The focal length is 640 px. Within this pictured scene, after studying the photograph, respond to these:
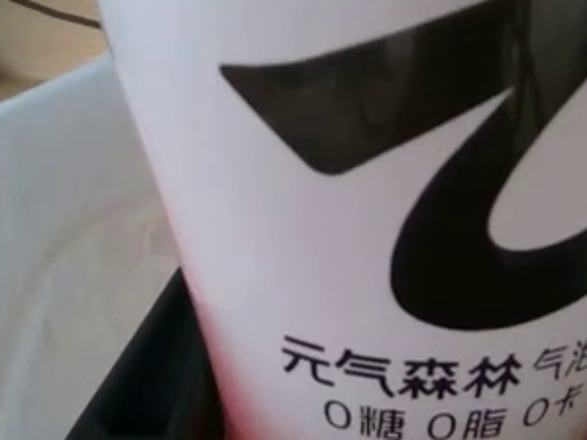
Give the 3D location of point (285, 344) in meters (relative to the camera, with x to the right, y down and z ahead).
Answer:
(-0.001, 0.013, 0.067)

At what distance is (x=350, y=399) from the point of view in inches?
2.68

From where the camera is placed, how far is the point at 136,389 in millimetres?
89

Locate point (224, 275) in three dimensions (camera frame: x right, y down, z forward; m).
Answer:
(-0.007, 0.006, 0.067)

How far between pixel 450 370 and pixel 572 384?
1.7 cm

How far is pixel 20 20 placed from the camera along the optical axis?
1.382ft

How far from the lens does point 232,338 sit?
0.073 metres

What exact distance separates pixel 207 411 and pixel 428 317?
0.132 feet

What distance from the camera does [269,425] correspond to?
7.7cm

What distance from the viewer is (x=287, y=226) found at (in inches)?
2.35

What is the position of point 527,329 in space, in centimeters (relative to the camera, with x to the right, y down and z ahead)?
(2.3, 1.1, 6.2)

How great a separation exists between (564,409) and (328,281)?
3.4cm

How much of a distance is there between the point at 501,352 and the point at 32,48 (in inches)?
16.63

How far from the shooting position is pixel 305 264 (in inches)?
2.38

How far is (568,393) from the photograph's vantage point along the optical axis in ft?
0.229

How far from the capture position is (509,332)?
6.2 cm
